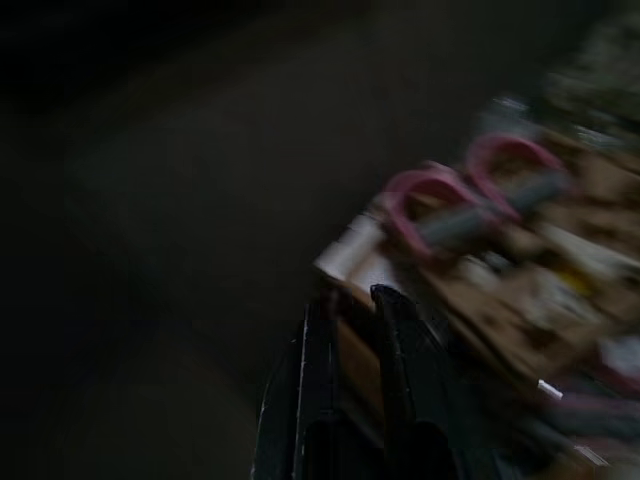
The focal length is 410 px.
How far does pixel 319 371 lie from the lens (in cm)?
7.6

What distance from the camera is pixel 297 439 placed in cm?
6.5

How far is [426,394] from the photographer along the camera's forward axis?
0.071 metres

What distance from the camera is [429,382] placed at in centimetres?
7.3

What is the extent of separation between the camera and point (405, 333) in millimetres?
87

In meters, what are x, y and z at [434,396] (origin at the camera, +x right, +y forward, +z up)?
(0.020, 0.071, -0.028)

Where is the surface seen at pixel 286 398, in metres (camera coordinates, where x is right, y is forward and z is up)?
(-0.006, 0.073, -0.029)

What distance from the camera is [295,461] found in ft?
0.223

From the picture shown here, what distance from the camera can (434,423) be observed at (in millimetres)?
67

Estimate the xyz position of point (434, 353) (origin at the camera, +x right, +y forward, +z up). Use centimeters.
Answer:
(2.3, 8.0, -2.3)

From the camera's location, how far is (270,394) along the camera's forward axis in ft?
0.269

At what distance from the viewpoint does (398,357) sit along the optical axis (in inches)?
3.12
